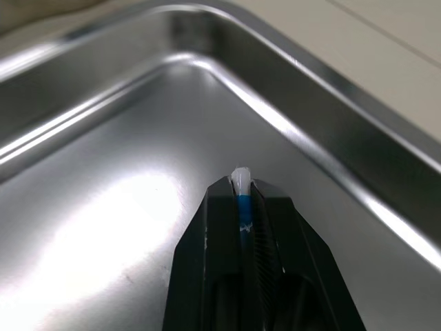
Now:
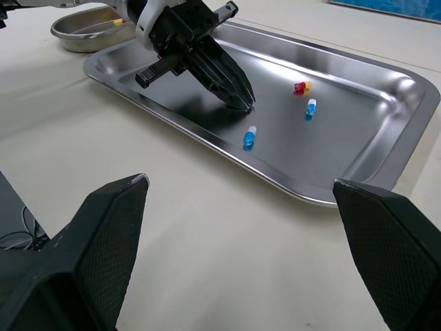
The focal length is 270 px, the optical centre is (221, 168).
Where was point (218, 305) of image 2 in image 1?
out of view
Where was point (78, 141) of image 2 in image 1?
out of view
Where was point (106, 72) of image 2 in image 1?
out of view
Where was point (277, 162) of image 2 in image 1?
out of view
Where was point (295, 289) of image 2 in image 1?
out of view
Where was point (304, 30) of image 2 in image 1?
[403, 48]
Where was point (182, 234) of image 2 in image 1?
out of view
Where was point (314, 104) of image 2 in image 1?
out of view
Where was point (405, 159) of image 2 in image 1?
out of view
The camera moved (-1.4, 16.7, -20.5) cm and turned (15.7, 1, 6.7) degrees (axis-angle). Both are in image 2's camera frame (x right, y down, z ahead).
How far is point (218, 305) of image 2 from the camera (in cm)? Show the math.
Same point in image 1: out of view, so can't triangulate
Depth ≈ 13.4 cm
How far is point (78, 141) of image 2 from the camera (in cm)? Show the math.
Same point in image 1: out of view, so can't triangulate
Depth ≈ 22.9 cm
